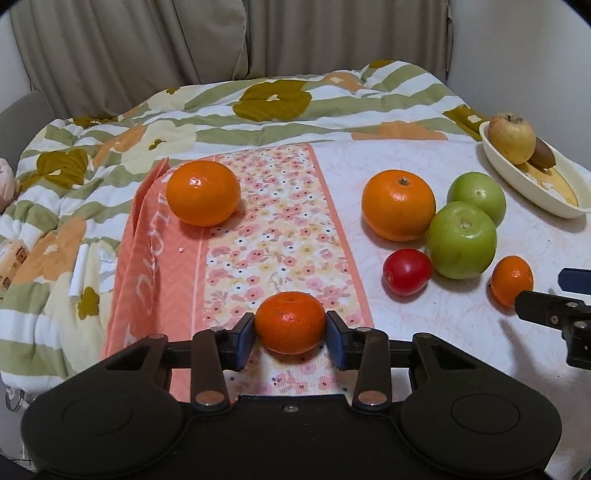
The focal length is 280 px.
### In three-dimensional space, how far apart are the flowery cloth @ (280, 236) and the small orange @ (290, 322), in cm?
Approx. 9.3 centimetres.

### i need the depth for the flowery cloth @ (280, 236)
(in cm)
Approx. 21.7 centimetres.

### Now find how far the spot at pixel (364, 196) is from the spot at pixel (202, 286). (in cm)
Approx. 13.6 centimetres.

### If I'm looking through this camera, how far away is the small orange @ (290, 322), in cm?
Approx. 13.9 centimetres.

### Guess how far the spot at pixel (173, 113) is from the lens. (in cm)
Approx. 83.8 centimetres.

### What depth does the camera see the spot at pixel (324, 64) at, in cm?
Approx. 109.5 centimetres.

### Could you estimate how far the spot at pixel (202, 286) is from the camera, in cm?
Approx. 19.2 centimetres.

